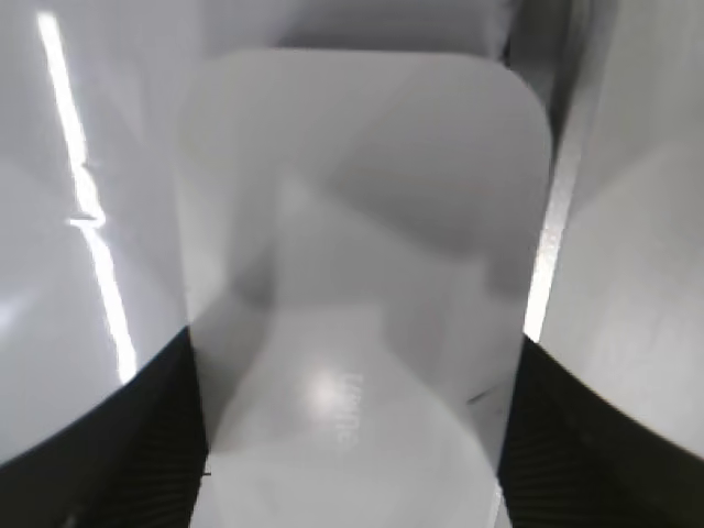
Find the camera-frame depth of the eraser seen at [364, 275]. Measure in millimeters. 95
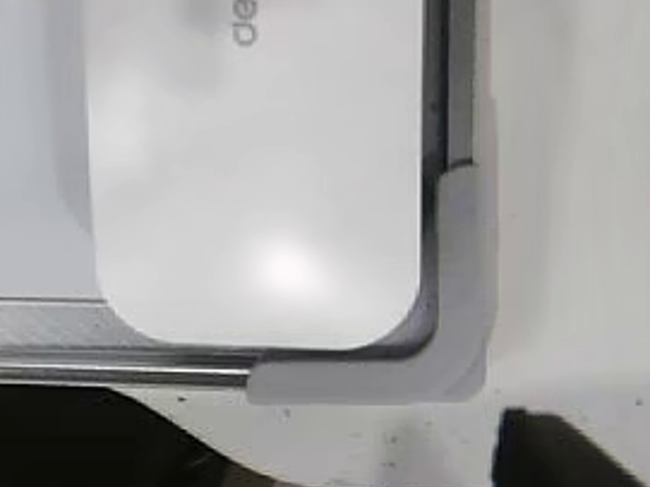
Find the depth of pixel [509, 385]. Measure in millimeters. 262
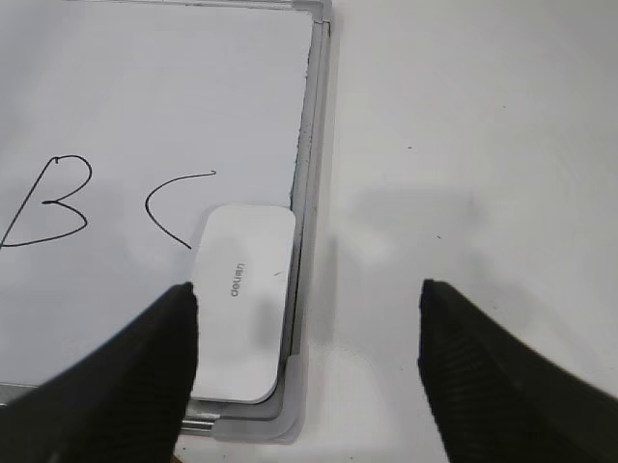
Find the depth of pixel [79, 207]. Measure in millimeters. 372
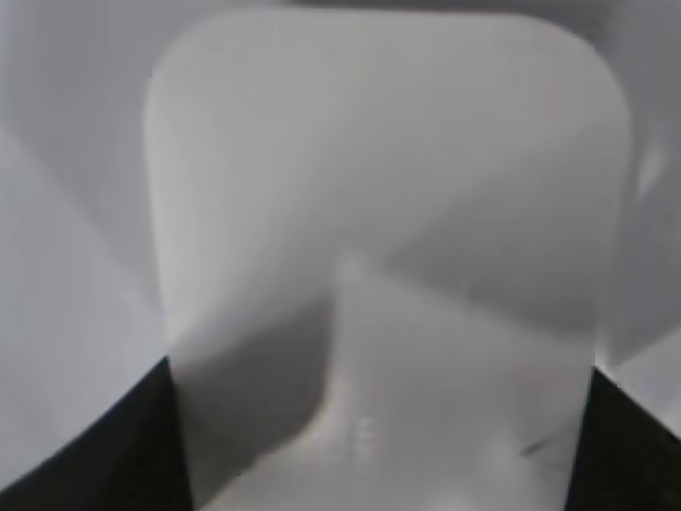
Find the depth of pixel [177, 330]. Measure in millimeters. 100
